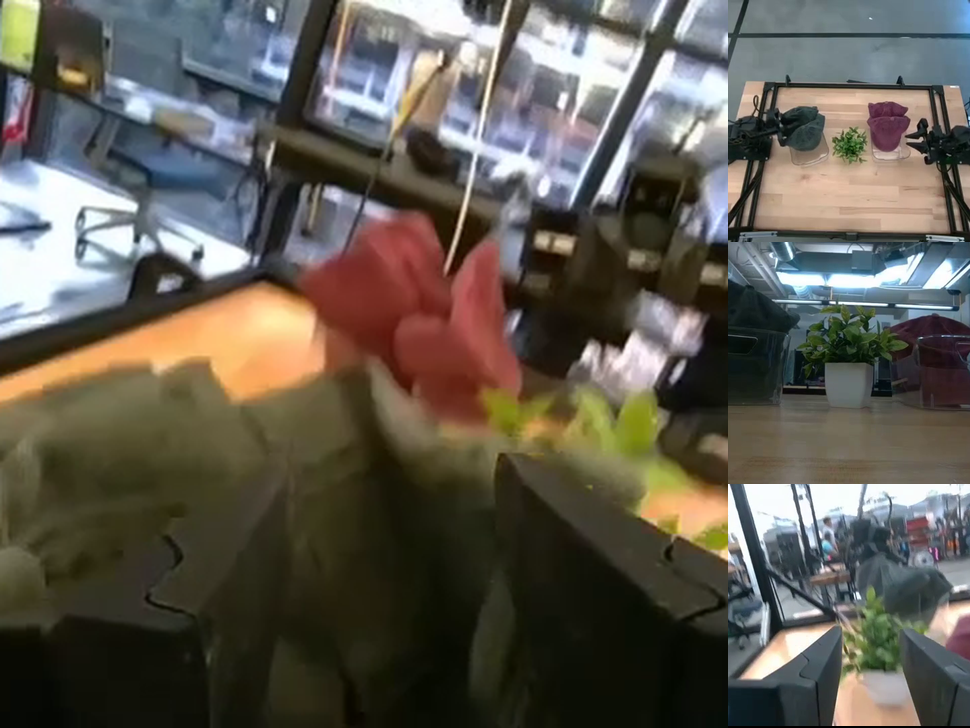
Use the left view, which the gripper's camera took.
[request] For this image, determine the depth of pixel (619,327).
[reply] approximately 0.71 m
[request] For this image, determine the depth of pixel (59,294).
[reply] approximately 2.85 m
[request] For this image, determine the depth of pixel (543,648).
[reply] approximately 0.09 m
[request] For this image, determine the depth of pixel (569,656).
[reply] approximately 0.08 m
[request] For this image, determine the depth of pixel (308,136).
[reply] approximately 1.20 m
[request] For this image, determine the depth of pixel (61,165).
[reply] approximately 4.17 m
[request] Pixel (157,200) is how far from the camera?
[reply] approximately 3.58 m
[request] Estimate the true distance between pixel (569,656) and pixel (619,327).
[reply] approximately 0.69 m
